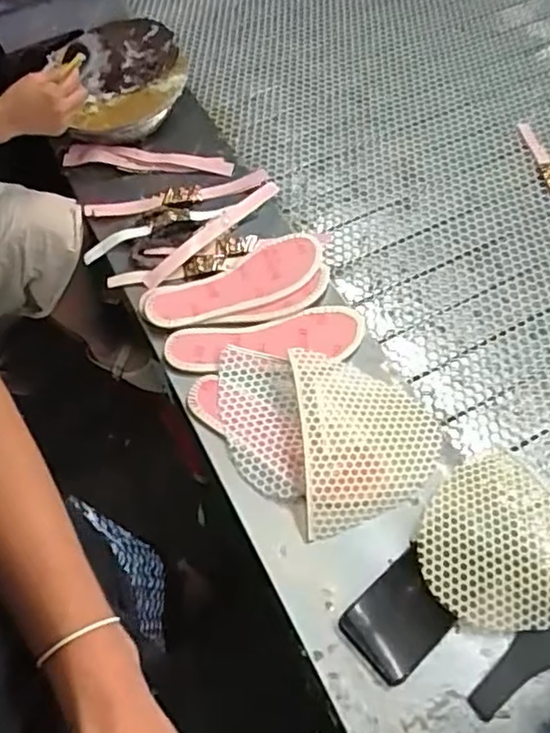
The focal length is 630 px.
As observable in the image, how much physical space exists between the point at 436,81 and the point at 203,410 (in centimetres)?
75.5

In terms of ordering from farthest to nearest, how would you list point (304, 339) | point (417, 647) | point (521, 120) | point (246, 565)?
1. point (246, 565)
2. point (521, 120)
3. point (304, 339)
4. point (417, 647)

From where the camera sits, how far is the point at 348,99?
3.489ft

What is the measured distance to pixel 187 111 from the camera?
0.987m

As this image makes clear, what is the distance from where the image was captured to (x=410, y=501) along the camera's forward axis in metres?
0.683

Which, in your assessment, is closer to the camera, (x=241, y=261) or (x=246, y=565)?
(x=241, y=261)

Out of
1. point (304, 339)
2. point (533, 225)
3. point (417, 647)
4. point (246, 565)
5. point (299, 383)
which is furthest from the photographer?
point (246, 565)

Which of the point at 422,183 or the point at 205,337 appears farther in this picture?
the point at 422,183

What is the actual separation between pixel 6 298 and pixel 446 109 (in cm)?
78.6

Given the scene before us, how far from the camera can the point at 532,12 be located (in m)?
1.182

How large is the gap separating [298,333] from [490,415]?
252 mm

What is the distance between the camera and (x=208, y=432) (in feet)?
2.370

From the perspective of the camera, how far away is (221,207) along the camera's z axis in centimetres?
88.1

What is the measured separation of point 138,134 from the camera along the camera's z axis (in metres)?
0.945

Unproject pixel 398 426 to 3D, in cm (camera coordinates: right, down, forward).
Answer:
(13.9, 6.8, 71.2)

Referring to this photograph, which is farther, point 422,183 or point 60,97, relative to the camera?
point 422,183

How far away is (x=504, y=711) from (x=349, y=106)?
896mm

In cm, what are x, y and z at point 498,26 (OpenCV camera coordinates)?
(42.4, -64.3, 116.7)

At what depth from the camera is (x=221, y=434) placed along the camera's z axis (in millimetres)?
717

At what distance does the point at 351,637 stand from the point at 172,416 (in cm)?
86.8

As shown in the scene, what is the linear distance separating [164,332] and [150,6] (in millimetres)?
848

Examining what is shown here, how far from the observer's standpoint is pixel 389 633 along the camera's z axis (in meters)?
0.614

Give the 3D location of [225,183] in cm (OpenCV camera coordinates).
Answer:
(-7.3, -27.1, 91.5)
